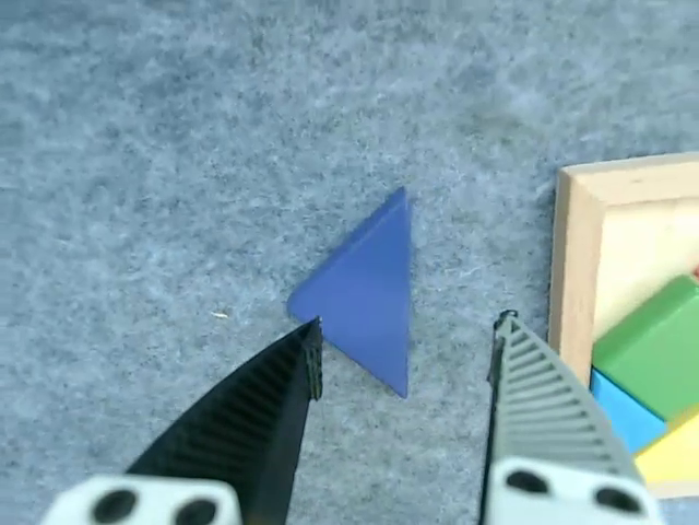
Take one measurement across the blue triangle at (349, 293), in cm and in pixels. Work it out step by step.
Physical size ≈ 3.3 cm
Edge pixels: (292, 293), (409, 293)
Size in the image = 409 - 292 = 117 px
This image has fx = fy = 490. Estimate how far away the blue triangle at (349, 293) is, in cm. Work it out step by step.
Distance from the camera = focal length × physical size / size in the image = 490 × 3.3 / 117 = 13.8 cm
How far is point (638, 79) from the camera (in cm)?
11.7
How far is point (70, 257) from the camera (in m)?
0.139
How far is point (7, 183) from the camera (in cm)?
13.0
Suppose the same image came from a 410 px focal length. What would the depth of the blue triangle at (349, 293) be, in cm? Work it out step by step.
Distance from the camera = focal length × physical size / size in the image = 410 × 3.3 / 117 = 11.6 cm
